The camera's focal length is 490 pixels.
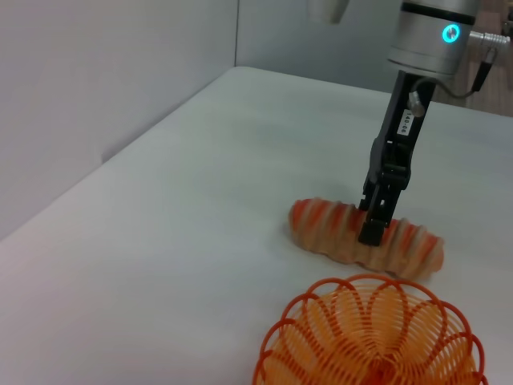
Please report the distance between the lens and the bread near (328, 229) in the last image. around 17.3 inches
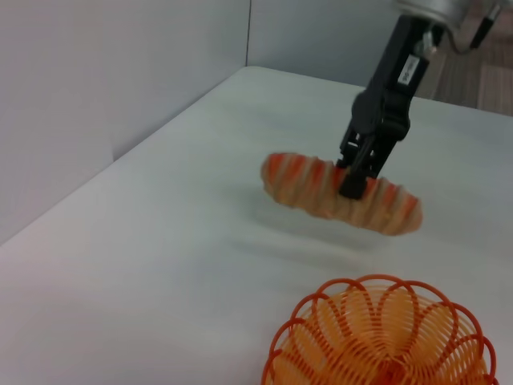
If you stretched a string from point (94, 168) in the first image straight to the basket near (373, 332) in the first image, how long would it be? around 13.8 inches
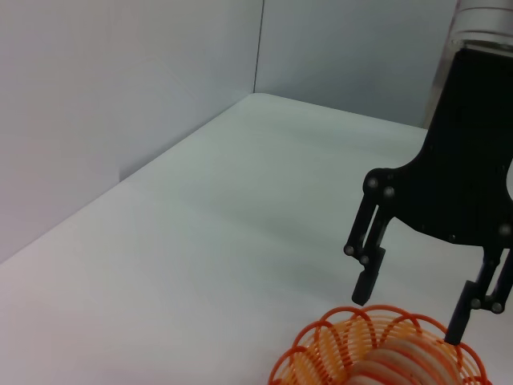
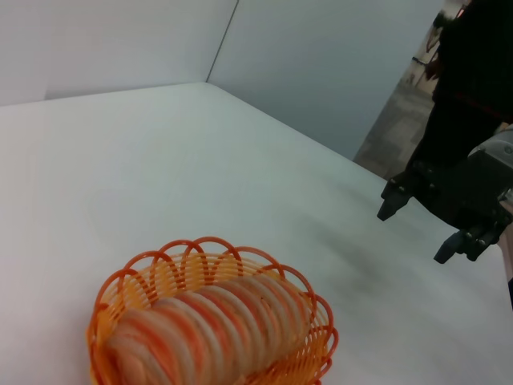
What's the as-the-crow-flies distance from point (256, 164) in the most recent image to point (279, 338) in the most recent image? around 14.6 inches
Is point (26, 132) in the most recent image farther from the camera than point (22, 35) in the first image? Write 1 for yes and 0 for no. 1
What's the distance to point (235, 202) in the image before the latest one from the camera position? around 21.7 inches
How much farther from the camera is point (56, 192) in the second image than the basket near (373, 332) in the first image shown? 5.1 inches
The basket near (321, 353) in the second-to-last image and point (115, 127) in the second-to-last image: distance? around 12.9 inches
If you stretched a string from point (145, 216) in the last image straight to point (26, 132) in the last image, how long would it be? around 6.1 inches
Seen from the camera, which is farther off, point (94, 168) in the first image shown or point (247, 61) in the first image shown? point (247, 61) in the first image shown
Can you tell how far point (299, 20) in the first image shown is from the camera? around 33.1 inches
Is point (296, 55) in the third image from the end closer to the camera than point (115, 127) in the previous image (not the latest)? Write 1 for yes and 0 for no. 0
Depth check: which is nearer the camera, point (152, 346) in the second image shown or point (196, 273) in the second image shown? point (152, 346) in the second image shown
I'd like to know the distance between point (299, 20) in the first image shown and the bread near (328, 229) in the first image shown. around 20.4 inches
